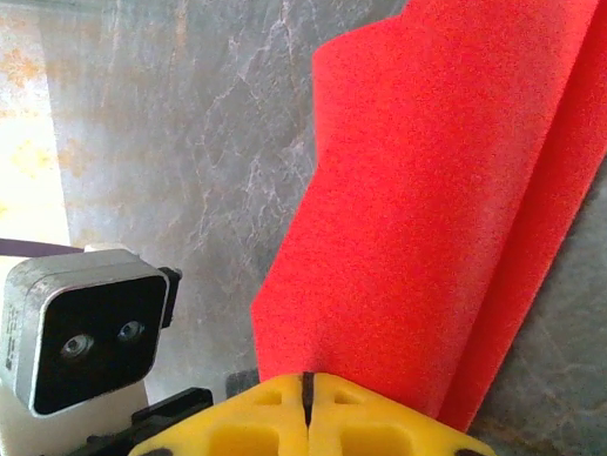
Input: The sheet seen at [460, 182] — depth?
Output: 2.9 inches
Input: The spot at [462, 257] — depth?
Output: 3.0 inches
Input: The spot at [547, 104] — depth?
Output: 2.6 inches
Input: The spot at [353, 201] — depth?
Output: 3.5 inches
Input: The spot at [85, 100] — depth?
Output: 15.9 inches
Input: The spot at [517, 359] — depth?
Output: 3.1 inches
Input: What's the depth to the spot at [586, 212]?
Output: 2.6 inches
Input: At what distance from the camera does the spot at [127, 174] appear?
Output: 12.0 inches
